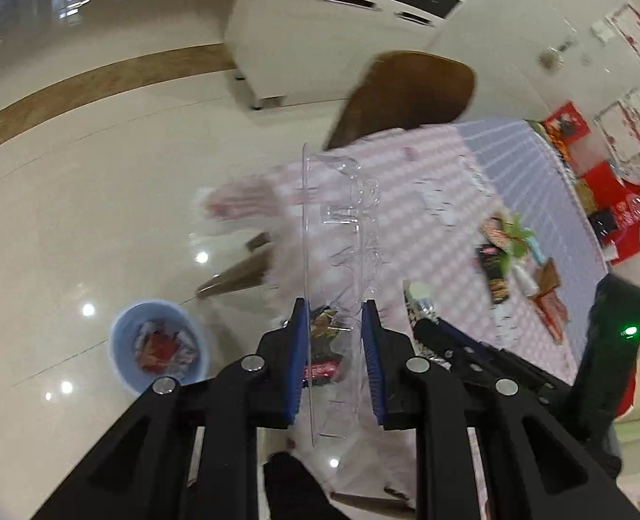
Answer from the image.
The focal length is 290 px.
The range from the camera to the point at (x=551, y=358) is 16.0 inches.
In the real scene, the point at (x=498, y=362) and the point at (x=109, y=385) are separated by 37.4 inches, point to point.
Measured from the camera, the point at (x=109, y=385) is 26.0 inches away.
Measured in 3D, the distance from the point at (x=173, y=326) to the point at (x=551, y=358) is 35.8 inches.
